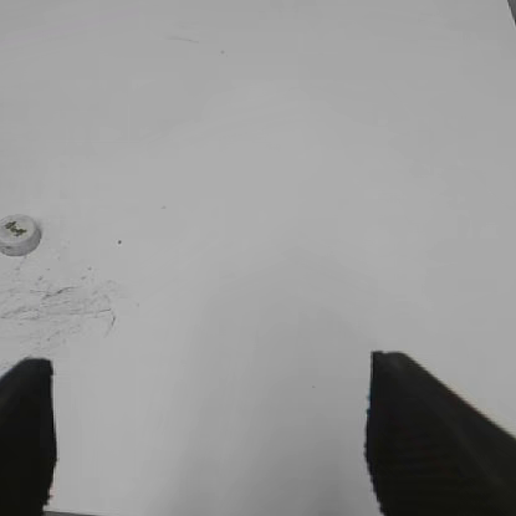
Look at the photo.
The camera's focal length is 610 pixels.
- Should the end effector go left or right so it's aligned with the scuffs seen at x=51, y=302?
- left
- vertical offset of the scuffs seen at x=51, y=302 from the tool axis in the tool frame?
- down by 11.1 cm
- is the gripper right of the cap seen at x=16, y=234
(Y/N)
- Y
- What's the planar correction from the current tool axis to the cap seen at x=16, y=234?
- left by 13.3 cm, down by 7.6 cm
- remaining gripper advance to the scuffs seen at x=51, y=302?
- 26.4 cm
